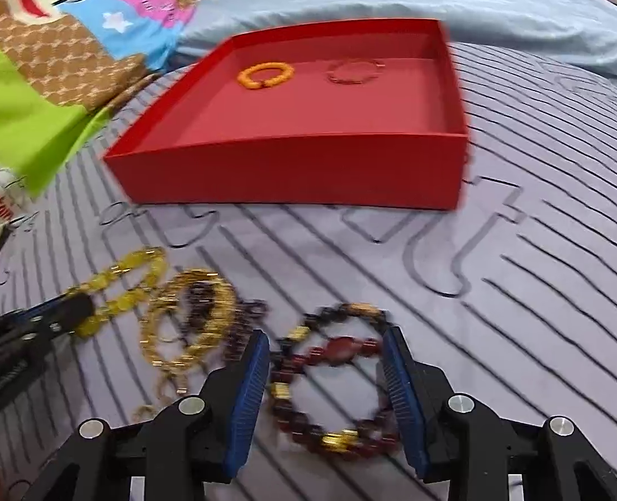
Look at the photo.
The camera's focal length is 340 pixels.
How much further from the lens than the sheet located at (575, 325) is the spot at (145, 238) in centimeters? 9.9
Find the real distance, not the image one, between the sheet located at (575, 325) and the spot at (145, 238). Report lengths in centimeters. 26.4
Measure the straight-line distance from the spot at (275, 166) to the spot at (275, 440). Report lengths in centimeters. 13.7
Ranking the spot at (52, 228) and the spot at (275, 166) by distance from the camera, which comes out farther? spot at (52, 228)
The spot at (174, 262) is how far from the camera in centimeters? 20.4
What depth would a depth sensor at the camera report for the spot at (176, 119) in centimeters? 28.8
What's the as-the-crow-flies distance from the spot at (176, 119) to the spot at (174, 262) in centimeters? 15.8
